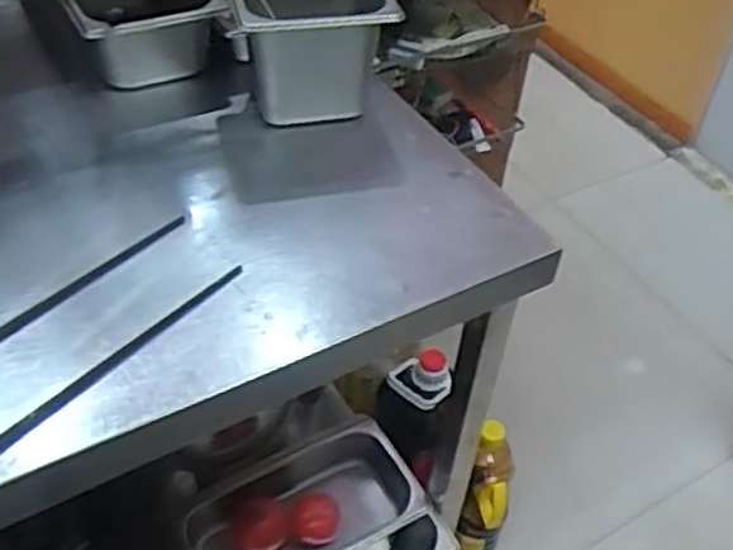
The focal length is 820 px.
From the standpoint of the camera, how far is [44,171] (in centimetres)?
86.3

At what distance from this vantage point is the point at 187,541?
1141 millimetres

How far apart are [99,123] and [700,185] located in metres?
1.753

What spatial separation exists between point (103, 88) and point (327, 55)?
0.867 ft

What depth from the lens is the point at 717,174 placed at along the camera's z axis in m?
2.219

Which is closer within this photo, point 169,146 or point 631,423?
point 169,146

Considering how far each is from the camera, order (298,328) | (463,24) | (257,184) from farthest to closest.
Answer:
1. (463,24)
2. (257,184)
3. (298,328)

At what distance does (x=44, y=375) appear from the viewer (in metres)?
0.672

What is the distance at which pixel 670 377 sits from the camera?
1859mm

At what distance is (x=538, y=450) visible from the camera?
5.379 ft

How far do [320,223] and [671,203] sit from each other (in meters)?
1.592

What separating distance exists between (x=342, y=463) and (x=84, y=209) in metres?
0.581

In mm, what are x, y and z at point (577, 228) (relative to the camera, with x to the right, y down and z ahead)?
(543, -119, 2074)

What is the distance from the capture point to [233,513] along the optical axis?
1167mm

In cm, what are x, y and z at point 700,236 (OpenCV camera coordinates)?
(87.8, -10.1, 210.4)

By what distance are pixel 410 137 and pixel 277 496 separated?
22.37 inches

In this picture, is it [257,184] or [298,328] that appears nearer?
[298,328]

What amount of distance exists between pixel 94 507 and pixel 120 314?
0.511 meters

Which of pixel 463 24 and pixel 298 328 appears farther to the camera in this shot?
pixel 463 24

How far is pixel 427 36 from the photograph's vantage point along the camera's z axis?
4.264 feet

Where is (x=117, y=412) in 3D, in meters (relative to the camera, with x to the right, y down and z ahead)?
(-0.191, 0.105, 0.654)

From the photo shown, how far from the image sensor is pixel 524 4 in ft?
5.109

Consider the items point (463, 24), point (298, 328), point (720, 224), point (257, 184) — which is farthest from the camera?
point (720, 224)
